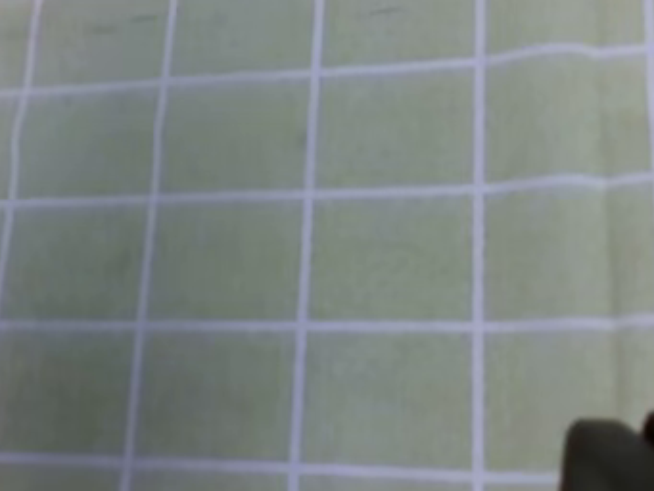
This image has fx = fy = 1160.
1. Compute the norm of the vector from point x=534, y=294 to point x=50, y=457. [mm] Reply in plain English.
Point x=534, y=294 and point x=50, y=457 are 141 mm apart.
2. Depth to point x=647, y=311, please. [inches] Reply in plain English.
In camera coordinates, point x=647, y=311 has a depth of 12.2 in.
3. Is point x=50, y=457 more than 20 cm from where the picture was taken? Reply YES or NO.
YES
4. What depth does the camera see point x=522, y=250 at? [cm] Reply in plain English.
The distance between the lens and point x=522, y=250 is 32.2 cm.
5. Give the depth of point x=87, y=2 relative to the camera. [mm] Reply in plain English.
The depth of point x=87, y=2 is 377 mm.
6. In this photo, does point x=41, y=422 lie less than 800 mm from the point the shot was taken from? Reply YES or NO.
YES
